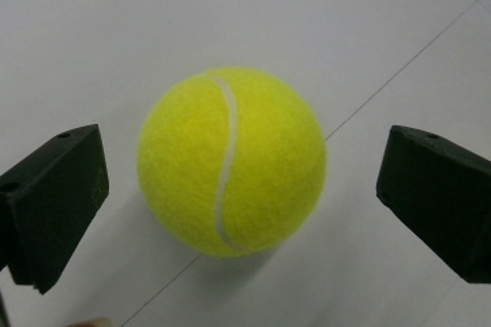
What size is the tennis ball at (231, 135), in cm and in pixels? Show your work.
Physical size ≈ 6.0 cm
Opposite edges: (231, 67), (231, 255)
Size in the image = 255 − 67 = 188 px
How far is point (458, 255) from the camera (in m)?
0.07
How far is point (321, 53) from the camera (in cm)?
16.2
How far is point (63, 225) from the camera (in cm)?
7.1
